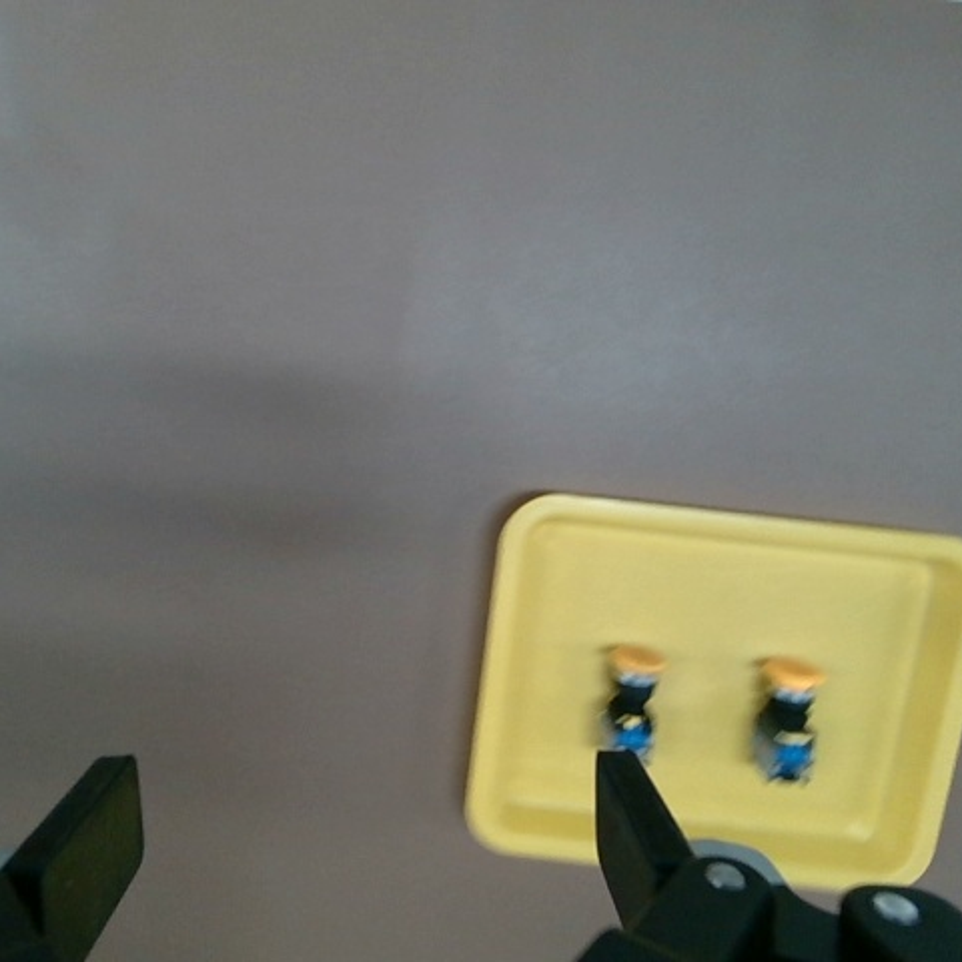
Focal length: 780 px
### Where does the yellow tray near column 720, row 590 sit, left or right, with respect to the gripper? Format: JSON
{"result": "right"}

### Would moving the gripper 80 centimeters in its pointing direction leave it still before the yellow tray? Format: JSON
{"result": false}

